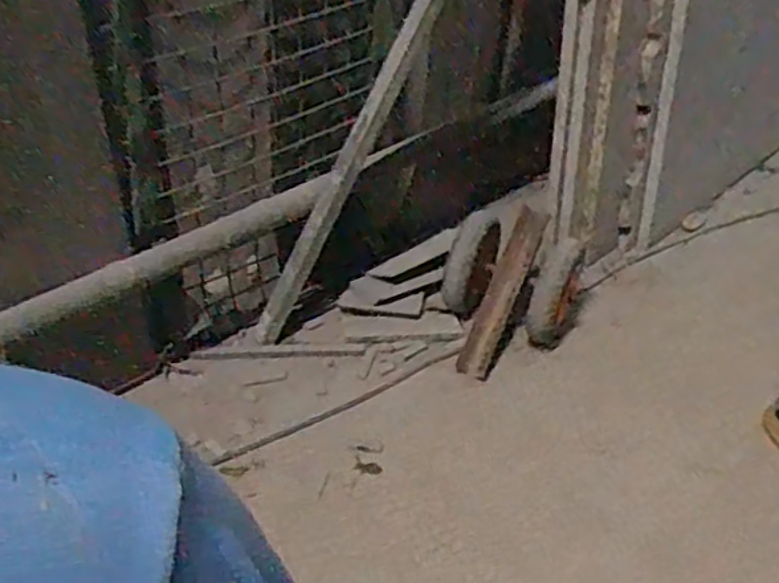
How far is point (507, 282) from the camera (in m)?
1.32
